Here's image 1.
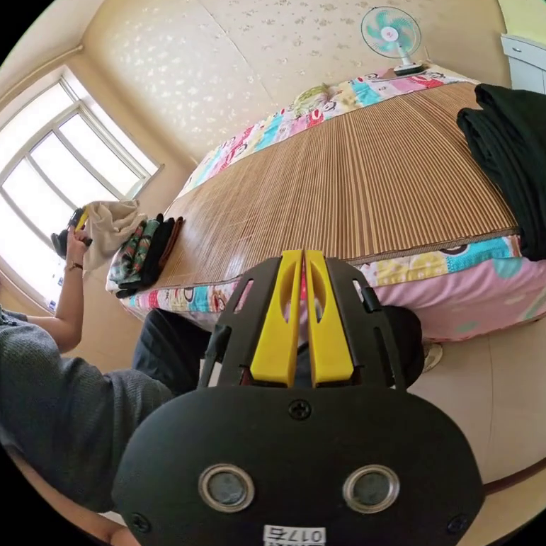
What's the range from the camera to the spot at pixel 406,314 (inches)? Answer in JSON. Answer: {"value_in": 12.5}
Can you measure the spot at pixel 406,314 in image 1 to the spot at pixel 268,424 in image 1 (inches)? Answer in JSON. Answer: {"value_in": 14.7}
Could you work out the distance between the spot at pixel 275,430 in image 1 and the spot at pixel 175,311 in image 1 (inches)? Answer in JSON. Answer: {"value_in": 33.4}
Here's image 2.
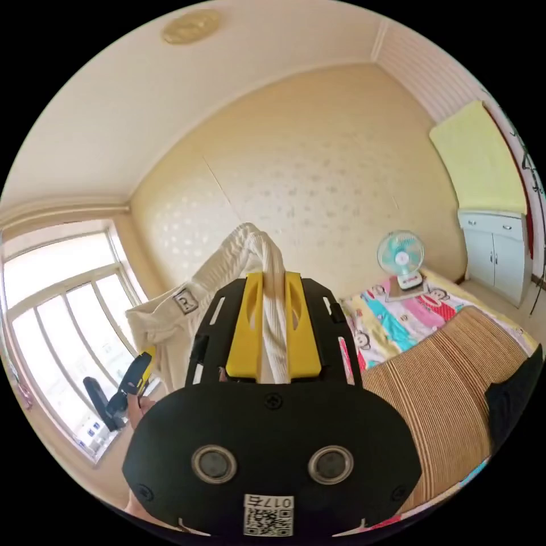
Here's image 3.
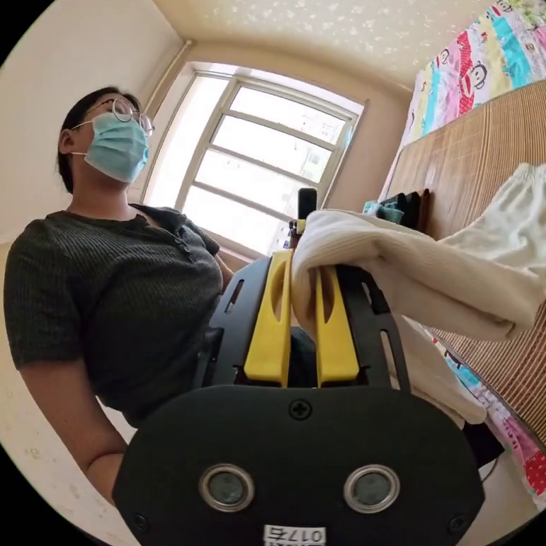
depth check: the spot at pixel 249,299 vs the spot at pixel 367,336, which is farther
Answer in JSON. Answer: {"value": "spot at pixel 249,299"}
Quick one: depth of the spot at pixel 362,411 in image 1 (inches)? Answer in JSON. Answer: {"value_in": 1.8}
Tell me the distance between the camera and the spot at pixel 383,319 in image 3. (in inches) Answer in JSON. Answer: {"value_in": 2.9}
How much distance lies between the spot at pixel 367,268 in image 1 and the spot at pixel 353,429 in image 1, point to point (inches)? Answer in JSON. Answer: {"value_in": 14.2}
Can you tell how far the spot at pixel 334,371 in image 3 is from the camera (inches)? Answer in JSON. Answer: {"value_in": 2.4}
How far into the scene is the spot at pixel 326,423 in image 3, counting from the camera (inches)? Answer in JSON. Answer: {"value_in": 1.7}
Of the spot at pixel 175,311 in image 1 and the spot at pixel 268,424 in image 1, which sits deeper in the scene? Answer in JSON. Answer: {"value": "spot at pixel 175,311 in image 1"}
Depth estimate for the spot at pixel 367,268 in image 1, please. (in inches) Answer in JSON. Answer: {"value_in": 14.2}
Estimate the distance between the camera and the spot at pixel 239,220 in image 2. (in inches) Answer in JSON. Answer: {"value_in": 62.7}
